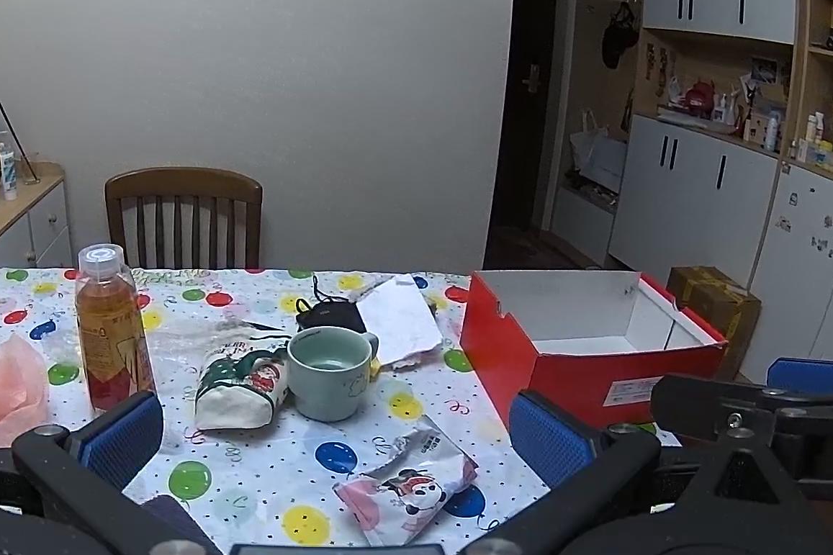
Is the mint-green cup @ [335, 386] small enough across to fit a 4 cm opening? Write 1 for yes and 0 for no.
0

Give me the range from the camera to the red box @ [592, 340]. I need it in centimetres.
I'd say 73 cm.

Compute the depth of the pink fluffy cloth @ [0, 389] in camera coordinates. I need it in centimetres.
Looks like 44 cm.

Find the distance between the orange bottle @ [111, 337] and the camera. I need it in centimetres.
Close to 47 cm.

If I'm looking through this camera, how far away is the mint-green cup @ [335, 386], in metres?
About 0.52 m from the camera.

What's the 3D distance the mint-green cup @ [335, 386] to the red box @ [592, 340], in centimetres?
Estimated: 43 cm.

